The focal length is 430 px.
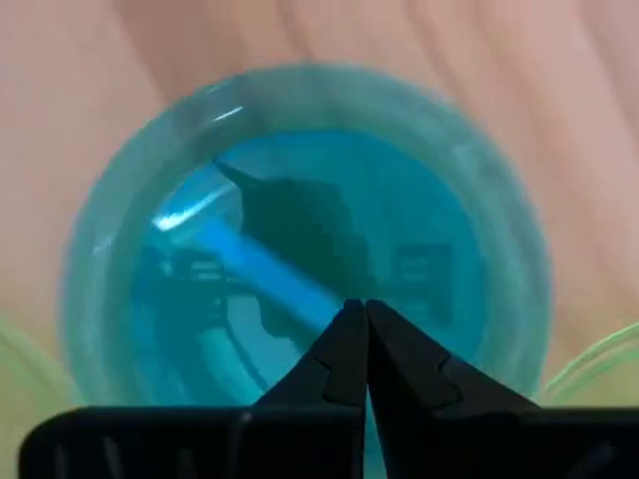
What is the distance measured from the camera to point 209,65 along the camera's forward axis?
0.147 m

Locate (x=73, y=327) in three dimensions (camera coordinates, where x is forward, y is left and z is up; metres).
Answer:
(0.150, 0.085, -0.031)

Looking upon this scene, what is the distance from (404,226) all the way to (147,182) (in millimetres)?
90

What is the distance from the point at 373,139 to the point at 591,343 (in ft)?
0.371

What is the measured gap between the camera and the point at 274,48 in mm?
147

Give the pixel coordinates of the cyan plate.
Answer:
(305,240)

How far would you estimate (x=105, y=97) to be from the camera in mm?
146

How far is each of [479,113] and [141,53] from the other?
4.64 inches

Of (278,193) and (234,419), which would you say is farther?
(278,193)

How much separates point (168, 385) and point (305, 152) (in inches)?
3.73

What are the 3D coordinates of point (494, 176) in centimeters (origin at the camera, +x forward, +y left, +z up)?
(15.3, -6.3, 2.3)

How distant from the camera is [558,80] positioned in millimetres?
153

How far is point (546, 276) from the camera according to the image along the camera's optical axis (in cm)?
15.7

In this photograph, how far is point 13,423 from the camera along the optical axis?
5.97 inches

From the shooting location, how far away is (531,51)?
0.151 metres

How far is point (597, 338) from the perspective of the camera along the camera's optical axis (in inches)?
6.29

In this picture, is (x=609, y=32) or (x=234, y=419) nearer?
(x=234, y=419)
